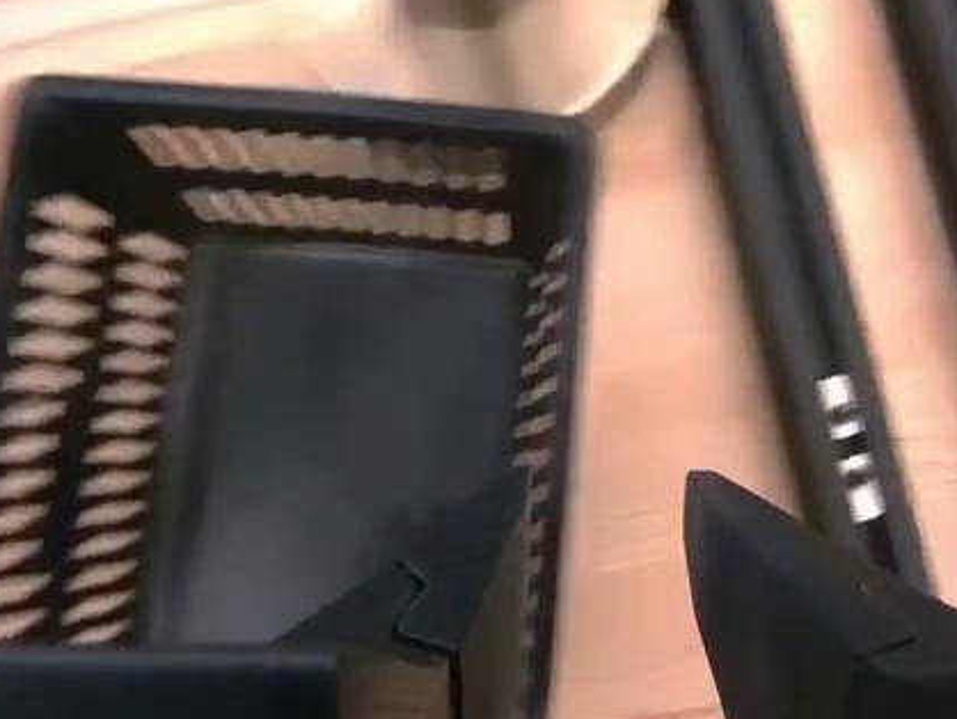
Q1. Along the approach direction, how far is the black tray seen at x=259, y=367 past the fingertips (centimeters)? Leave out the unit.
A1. 7.9

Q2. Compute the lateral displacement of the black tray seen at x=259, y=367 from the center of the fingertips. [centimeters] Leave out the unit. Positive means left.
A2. 8.4

